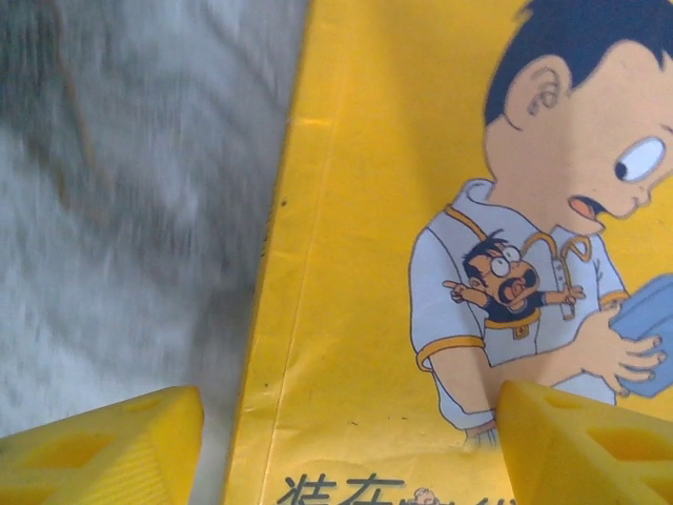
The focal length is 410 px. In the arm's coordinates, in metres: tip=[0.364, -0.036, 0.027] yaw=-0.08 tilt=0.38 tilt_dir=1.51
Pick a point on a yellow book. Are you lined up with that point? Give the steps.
Yellow book: pixel (358, 210)
Where the gripper would land: (347, 401)
Offset right in the image ≈ 0.002 m
Offset up in the image ≈ 0.044 m
Image right, in the arm's axes = (cos(yaw), sin(yaw)) = (cos(-0.08), sin(-0.08)) = (0.997, -0.080)
Image up, in the arm's axes = (-sin(yaw), cos(yaw)) = (0.080, 0.997)
Move = offset right · image right + offset up · image up = 0.002 · (0.997, -0.080) + 0.044 · (0.080, 0.997) = (0.006, 0.044) m
New position = tip + move = (0.364, -0.036) + (0.006, 0.044) = (0.370, 0.008) m
Length of the move = √(0.006² + 0.044²) = 0.044 m
Lined up (within 0.02 m)? 0.044 ≥ 0.02, so no
